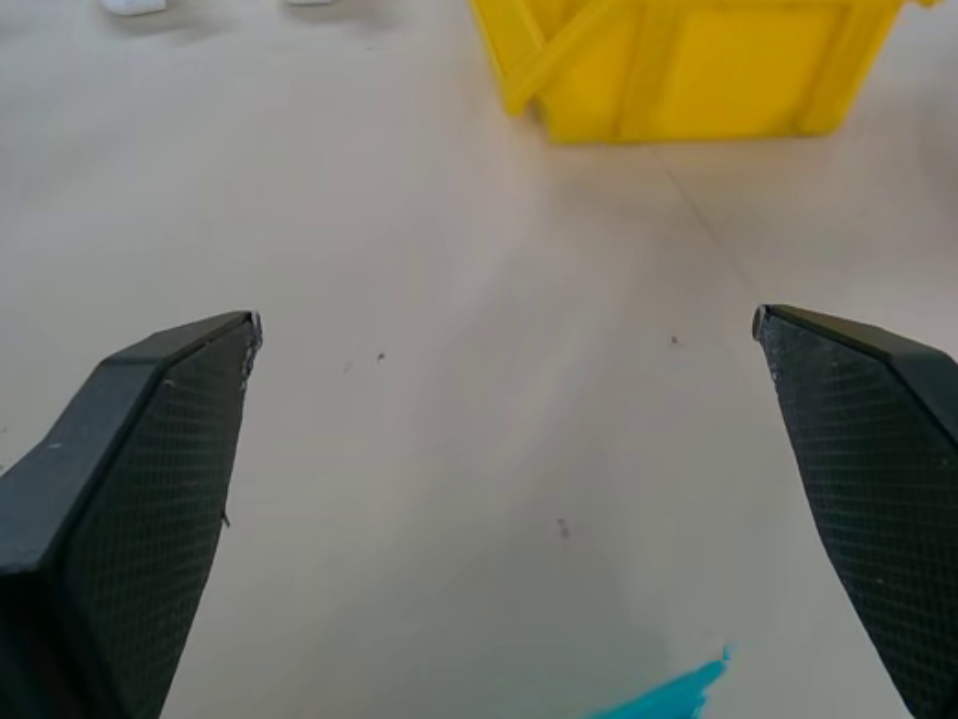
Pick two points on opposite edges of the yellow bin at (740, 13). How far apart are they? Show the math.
True size ~ 17.8 cm
Edges: (474, 13), (896, 13)
Apparent size = 896 - 474 = 422 px
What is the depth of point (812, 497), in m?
0.09
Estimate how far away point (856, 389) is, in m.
0.08
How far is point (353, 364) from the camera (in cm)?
22.0
